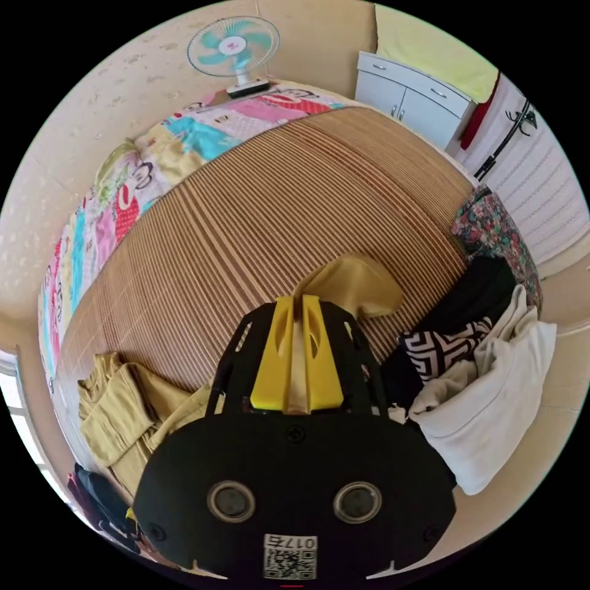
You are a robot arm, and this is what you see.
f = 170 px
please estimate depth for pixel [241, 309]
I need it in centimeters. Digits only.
24.4

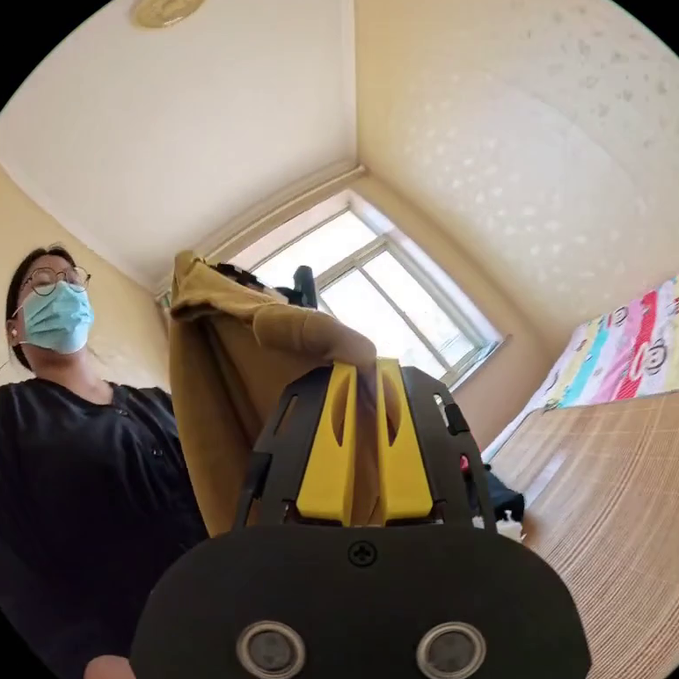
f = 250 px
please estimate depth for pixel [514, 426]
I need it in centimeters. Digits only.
101.2

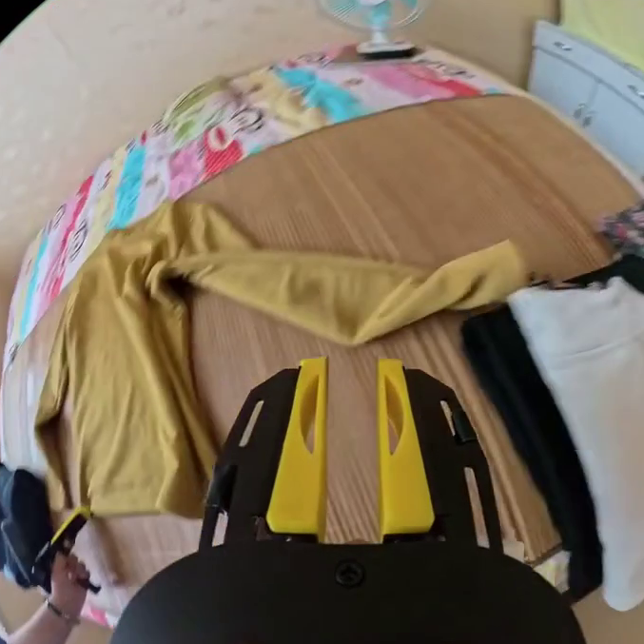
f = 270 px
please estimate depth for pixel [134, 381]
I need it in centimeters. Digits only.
37.5

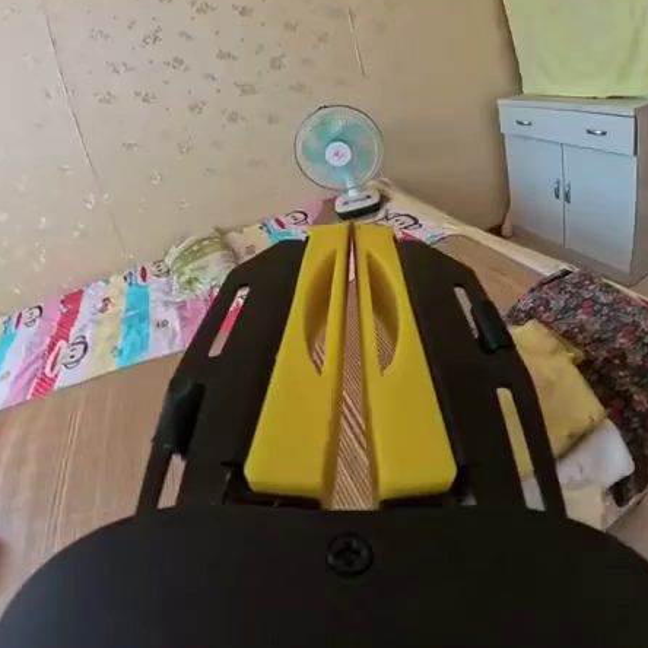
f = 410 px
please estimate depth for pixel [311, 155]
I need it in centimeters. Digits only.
159.9

